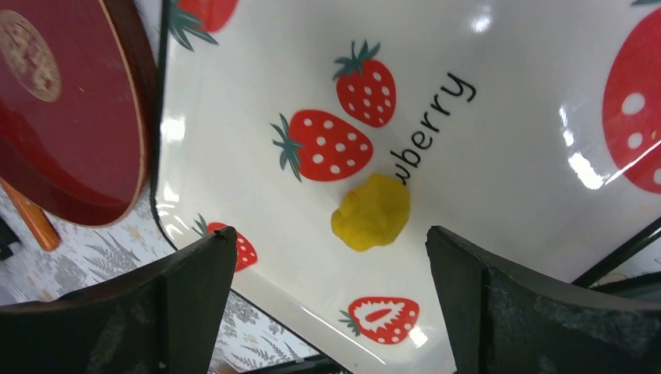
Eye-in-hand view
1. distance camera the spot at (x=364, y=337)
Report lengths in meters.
The camera is 0.264 m from the spot at (x=364, y=337).
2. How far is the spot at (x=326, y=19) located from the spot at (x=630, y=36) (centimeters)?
I'd say 12.5 cm.
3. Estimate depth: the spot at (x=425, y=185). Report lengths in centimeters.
It's roughly 18.7 cm from the lens.
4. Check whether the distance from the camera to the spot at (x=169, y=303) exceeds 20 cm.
no
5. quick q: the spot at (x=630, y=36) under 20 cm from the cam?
yes
